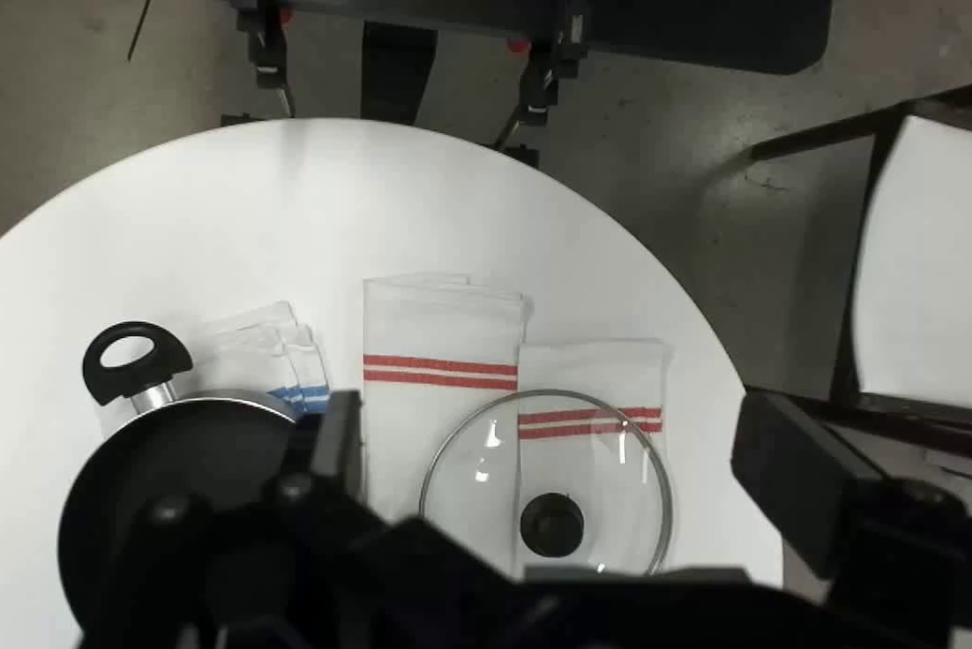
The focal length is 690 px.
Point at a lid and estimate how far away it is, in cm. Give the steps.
Location: (546, 493)
Opposite edges: (423, 487), (668, 479)
Size in the image = √((668 - 423)² + (487 - 479)²) = 245 px
Actual size ≈ 24.3 cm
Distance = focal length · actual size / size in the image = 690 · 24.3 / 245 = 68.4 cm
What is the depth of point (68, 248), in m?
0.643
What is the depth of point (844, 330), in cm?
99.0
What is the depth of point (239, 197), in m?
0.650
